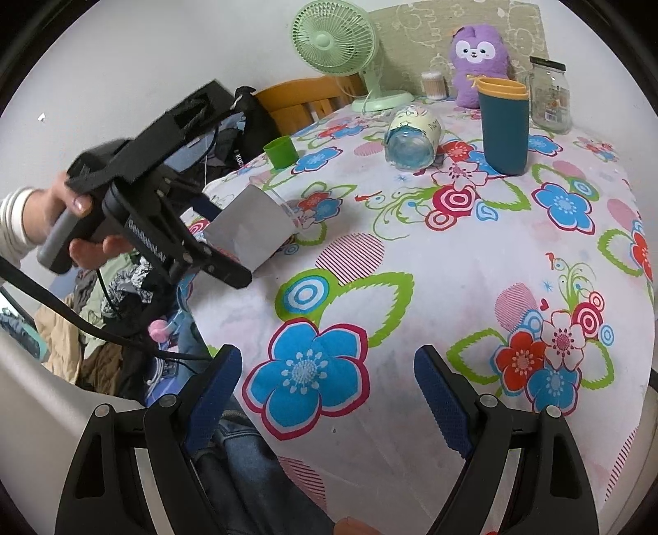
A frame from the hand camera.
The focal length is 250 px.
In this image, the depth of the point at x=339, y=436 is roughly 0.126 m.
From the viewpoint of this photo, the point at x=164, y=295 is 0.755 m away.
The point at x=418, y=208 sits 0.227 m from the camera.
